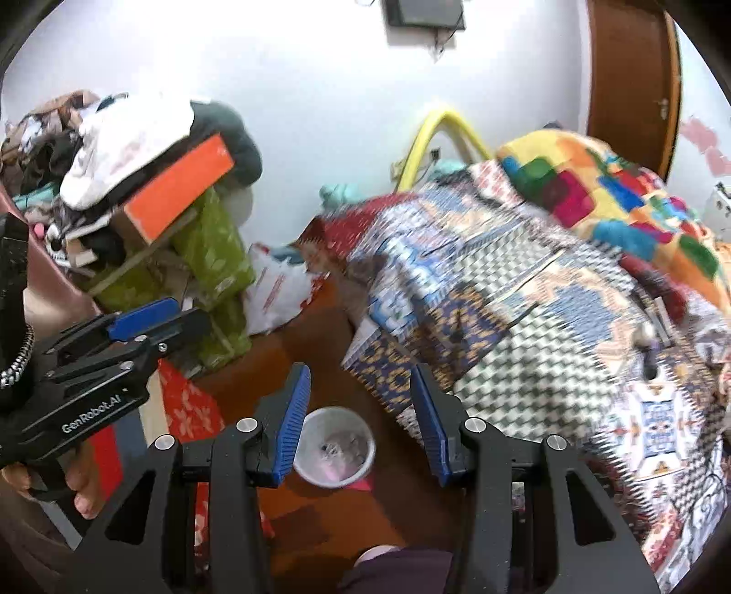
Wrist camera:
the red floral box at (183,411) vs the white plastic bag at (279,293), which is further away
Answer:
white plastic bag
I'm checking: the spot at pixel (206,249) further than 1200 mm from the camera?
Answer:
no
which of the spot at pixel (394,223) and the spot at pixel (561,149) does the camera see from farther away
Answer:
spot at pixel (561,149)
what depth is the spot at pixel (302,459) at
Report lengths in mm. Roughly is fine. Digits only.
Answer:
586
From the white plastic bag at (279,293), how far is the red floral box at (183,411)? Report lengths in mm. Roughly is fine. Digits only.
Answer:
531
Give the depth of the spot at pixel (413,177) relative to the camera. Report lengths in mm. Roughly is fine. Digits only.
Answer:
1214
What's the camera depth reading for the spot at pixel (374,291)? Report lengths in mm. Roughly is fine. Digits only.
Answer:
458
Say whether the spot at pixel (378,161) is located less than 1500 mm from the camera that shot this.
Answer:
yes
